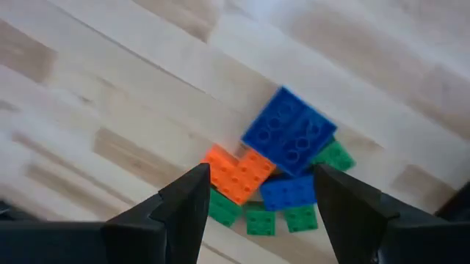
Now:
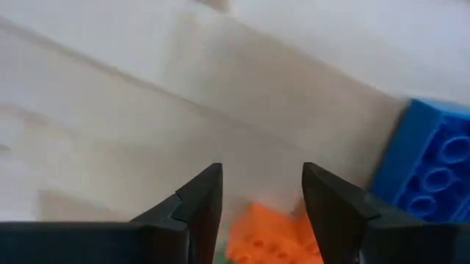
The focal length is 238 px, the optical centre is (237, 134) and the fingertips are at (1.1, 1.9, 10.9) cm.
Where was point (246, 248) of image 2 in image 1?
[216, 172]
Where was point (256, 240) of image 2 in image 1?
[221, 167]
